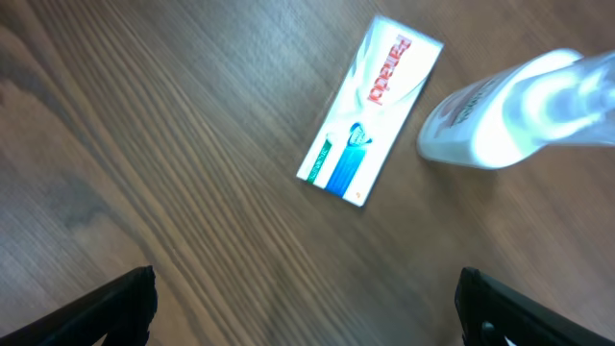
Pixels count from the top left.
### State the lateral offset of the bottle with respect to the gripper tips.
Relative to the jaws, the side-to-side position of the bottle is 0.093 meters to the right.

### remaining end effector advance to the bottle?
Only counting the approach direction, the bottle is forward of the fingertip plane by 0.052 meters.

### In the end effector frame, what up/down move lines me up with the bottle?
The up/down move of the end effector in its own frame that lines it up with the bottle is 0.042 meters up.

